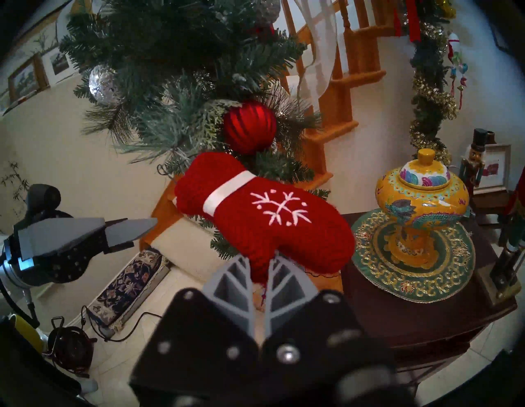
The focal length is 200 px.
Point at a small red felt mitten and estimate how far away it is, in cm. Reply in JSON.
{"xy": [264, 216], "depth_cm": 10.9}
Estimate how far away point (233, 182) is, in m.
0.130
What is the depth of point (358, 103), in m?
0.825
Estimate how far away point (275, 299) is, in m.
0.076
